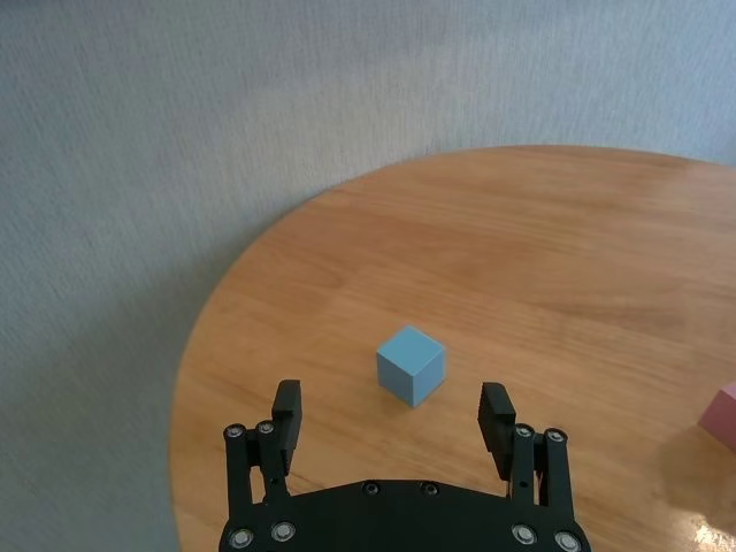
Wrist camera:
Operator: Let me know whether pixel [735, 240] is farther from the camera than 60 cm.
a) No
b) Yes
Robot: a) No
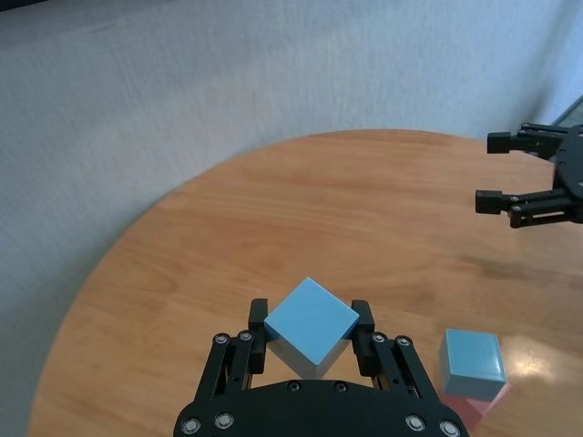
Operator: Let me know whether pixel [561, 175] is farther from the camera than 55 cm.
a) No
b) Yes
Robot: a) No
